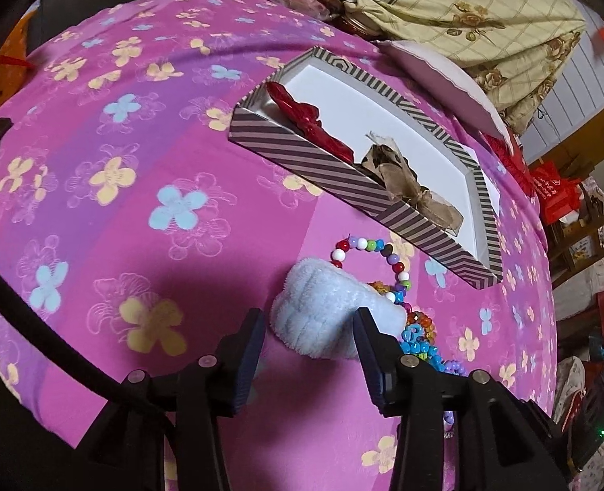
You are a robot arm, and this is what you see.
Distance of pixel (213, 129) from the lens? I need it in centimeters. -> 18.9 cm.
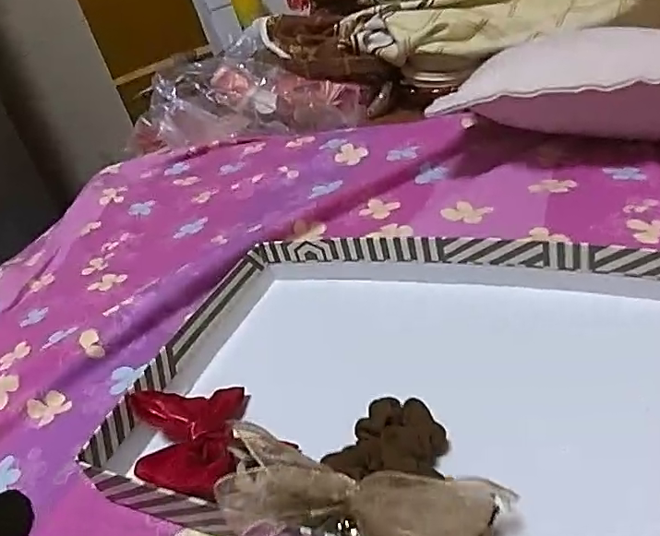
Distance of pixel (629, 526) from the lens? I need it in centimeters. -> 20.4 cm.
